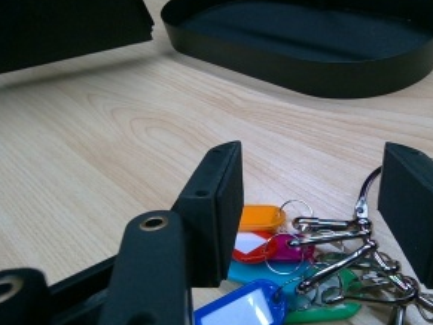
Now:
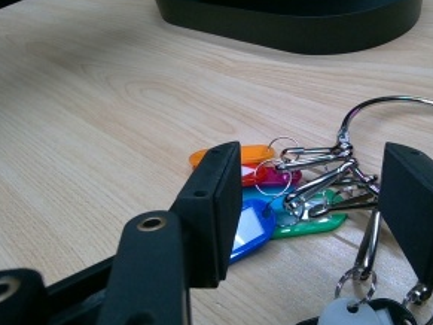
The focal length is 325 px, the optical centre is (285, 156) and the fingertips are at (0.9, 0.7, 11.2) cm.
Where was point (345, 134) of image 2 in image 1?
[363, 207]
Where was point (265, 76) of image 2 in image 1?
[276, 121]
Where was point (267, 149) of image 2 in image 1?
[278, 212]
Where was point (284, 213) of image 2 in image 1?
[296, 298]
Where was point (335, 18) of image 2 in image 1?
[351, 64]
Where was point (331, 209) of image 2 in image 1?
[347, 297]
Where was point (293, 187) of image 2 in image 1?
[306, 266]
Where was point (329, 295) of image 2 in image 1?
out of view
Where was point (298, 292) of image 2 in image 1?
out of view
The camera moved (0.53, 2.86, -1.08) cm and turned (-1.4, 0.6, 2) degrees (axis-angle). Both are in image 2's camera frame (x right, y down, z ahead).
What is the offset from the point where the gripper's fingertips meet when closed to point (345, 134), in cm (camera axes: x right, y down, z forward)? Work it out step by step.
In image 1: (363, 207)
Lens distortion: small
With the camera's turn undone = (363, 207) rotated by (1.4, -0.6, -2) degrees = (361, 196)
Shift in y = 196 − 134 = 62 px
Pixels from centre = 196 − 156 = 40 px
Depth = (focal length × move down − pixels from centre × move ahead) / shift = (325 × 2.86 − 40 × (-1.08)) / 62 = (929.5 − (-43.2)) / 62 = 972.7 / 62 = 15.7 cm
Right of the camera = (x − centre x) × depth / focal length = (345 − 285) × 15.7 / 325 = 2.9 cm
Down from the camera = (y − centre y) × depth / focal length = (134 − 156) × 15.7 / 325 = -1.1 cm
Offset = (right, down, depth) − fingertips = (2.9, -1.1, 15.7) − (0.9, 0.7, 11.2) = (2.0, -1.8, 4.5) cm
If I closed now, would that point be between the fingertips? no
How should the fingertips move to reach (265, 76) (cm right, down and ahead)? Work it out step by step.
In image 1: (276, 121)
Lens distortion: small
With the camera's turn undone = (276, 121) rotated by (1.4, -0.6, -2) degrees = (271, 113)
Shift in y = 113 − 76 = 37 px
Pixels from centre = 113 − 156 = -43 px
Depth = (focal length × move down − pixels from centre × move ahead) / shift = (325 × 2.86 − (-43) × (-1.08)) / 37 = (929.5 − 46.44) / 37 = 883.06 / 37 = 23.9 cm
Right of the camera = (x − centre x) × depth / focal length = (265 − 285) × 23.9 / 325 = -1.5 cm
Down from the camera = (y − centre y) × depth / focal length = (76 − 156) × 23.9 / 325 = -5.9 cm
Offset = (right, down, depth) − fingertips = (-1.5, -5.9, 23.9) − (0.9, 0.7, 11.2) = (-2.4, -6.6, 12.7) cm
If I closed now, would that point be between the fingertips? no
